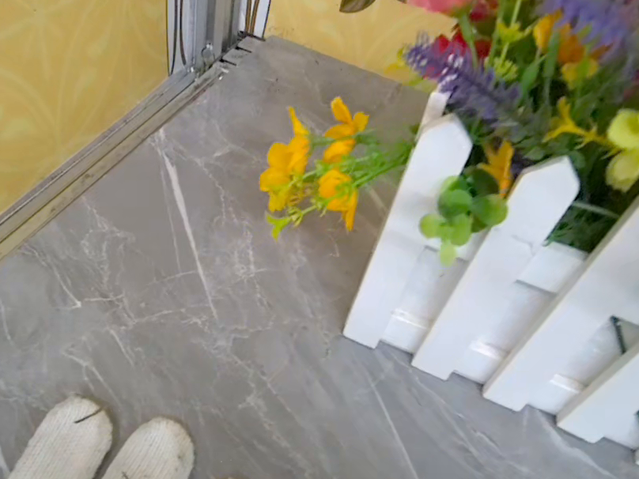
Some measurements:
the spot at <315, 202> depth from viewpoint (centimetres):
23.1
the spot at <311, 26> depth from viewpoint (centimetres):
51.9
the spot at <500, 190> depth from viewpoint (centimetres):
21.2
